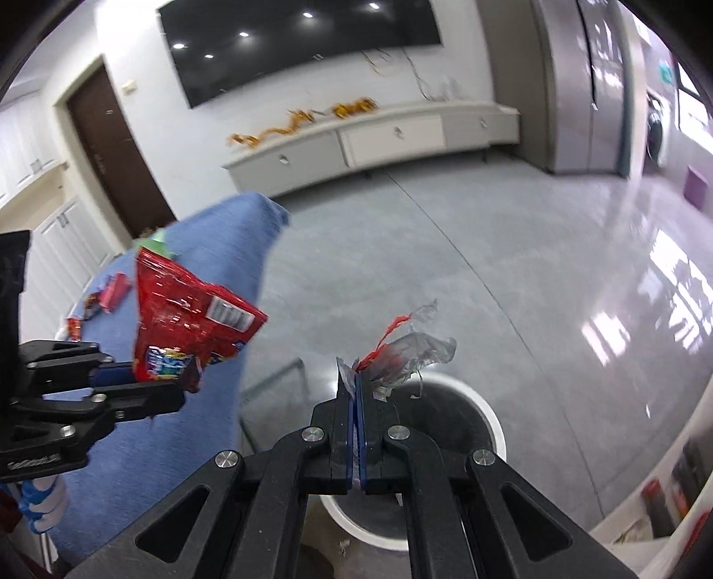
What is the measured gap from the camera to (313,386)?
2.284 ft

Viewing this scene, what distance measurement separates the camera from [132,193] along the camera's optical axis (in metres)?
1.792

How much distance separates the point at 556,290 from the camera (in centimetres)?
70.8

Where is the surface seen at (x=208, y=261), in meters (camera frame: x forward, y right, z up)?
(0.315, -0.185, 0.064)

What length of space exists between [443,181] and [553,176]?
785mm

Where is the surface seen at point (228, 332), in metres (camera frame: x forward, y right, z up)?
(0.128, -0.062, -0.011)

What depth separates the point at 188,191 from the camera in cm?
149.7

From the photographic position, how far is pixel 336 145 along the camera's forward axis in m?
1.266

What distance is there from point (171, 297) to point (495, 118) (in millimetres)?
1867

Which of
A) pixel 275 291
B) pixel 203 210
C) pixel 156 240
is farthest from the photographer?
pixel 275 291

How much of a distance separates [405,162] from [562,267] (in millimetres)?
1256

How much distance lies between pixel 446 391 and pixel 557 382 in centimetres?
43.2

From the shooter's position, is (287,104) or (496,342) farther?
(287,104)

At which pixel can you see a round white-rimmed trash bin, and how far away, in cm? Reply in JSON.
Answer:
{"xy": [488, 422], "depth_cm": 30.3}

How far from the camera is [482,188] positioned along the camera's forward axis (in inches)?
47.79

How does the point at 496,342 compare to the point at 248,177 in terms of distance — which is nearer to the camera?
the point at 496,342

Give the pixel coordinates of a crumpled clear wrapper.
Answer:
[408, 350]

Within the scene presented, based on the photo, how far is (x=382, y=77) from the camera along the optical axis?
47.12 inches

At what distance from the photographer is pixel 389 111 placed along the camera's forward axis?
47.76 inches
